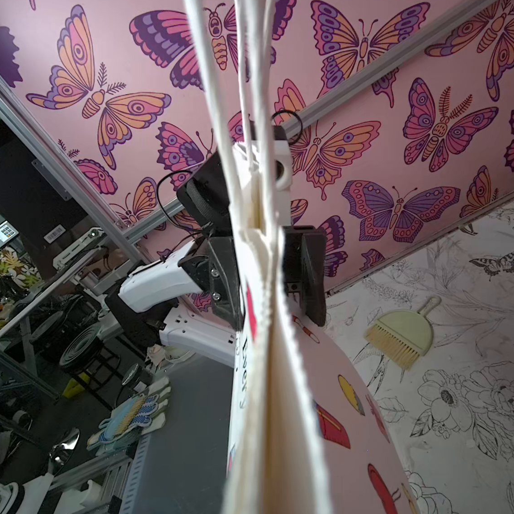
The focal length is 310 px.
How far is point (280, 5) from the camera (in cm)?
57.7
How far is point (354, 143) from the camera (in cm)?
69.8
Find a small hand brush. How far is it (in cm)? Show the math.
Pixel: (400, 332)
Edge pixels: (384, 354), (437, 296)
Size in the image = sqrt((437 - 384)**2 + (354 - 296)**2) = 79 px
Real size ~ 15.8 cm
Depth = focal length * real size / size in the image = 310 * 15.8 / 79 = 62.0 cm
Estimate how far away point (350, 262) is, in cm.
84.2
